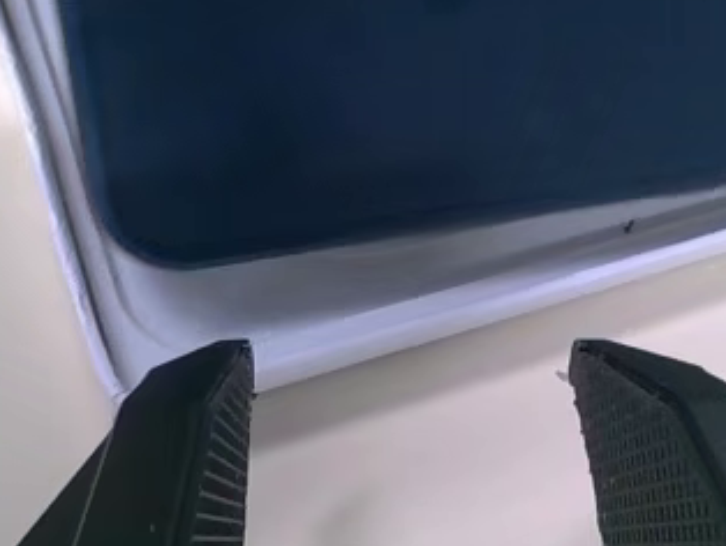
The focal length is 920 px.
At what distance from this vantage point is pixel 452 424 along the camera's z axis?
0.150m

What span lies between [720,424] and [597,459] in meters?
0.022

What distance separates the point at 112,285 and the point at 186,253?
25 millimetres

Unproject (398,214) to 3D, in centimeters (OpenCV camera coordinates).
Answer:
(0.5, -0.8, 13.0)

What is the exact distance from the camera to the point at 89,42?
111mm

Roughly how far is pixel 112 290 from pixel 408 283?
4.9cm

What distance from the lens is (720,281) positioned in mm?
176

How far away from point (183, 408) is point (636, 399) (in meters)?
0.040

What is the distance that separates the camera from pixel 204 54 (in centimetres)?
11.5

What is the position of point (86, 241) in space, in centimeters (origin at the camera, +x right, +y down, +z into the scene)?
(-4.3, -0.5, 14.2)

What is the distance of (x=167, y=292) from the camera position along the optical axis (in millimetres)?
142

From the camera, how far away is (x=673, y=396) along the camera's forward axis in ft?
0.254

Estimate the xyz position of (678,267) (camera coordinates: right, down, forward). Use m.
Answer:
(0.059, -0.001, 0.174)

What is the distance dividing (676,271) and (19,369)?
4.64 inches

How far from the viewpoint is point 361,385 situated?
0.148 meters

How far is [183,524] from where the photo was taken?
0.213 feet

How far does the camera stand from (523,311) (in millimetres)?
160

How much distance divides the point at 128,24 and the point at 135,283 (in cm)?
4.4
